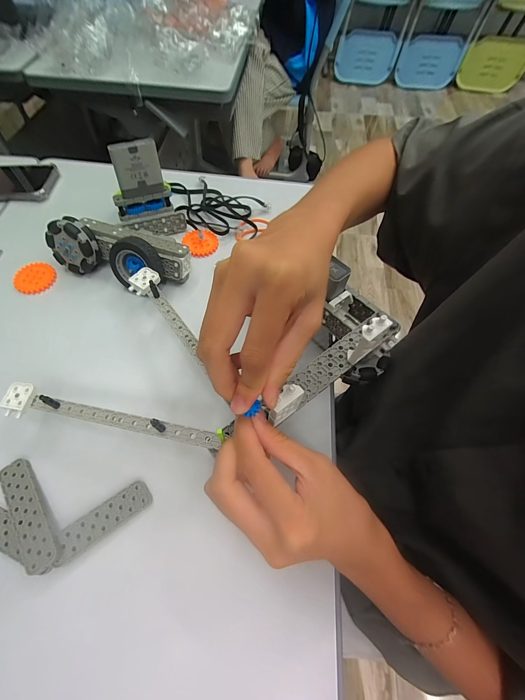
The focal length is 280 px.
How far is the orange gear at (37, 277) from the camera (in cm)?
36.1
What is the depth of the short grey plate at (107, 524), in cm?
23.7
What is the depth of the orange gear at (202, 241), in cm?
39.4
